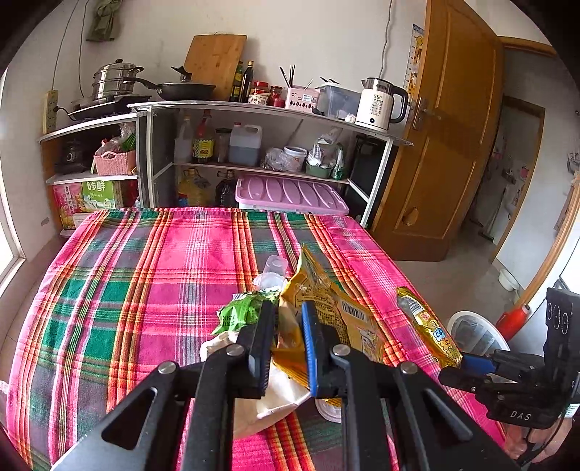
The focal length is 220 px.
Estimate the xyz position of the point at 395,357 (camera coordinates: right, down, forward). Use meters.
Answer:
(0.125, 0.124, 0.213)

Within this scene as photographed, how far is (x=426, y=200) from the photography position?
3.570 ft

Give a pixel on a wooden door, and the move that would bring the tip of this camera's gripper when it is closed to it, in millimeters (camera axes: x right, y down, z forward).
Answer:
[450, 145], offset (900, -606, 753)

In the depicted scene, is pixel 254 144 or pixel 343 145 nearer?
pixel 254 144

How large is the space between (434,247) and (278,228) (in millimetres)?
1411

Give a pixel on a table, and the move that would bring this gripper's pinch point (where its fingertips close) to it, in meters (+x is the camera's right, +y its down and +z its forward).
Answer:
[152, 261], offset (-0.184, -0.018, 0.137)

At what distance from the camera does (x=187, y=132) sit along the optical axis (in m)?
0.906

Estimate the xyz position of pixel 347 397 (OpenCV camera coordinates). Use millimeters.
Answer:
(18, 44, 54)

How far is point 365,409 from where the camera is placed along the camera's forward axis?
0.047m

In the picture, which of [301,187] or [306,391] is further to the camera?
[301,187]

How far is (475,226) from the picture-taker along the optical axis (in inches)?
89.68

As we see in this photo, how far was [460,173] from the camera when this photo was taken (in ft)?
3.271

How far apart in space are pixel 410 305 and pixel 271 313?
7.00 inches

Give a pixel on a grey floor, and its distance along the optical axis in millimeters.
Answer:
[453,268], 1419 millimeters

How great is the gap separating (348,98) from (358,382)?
3.726 ft

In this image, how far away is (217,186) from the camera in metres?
1.173

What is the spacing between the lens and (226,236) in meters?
0.349

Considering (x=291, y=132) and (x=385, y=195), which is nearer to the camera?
(x=385, y=195)

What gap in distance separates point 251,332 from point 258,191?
0.965m

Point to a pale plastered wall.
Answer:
(326,40)

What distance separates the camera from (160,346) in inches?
7.00
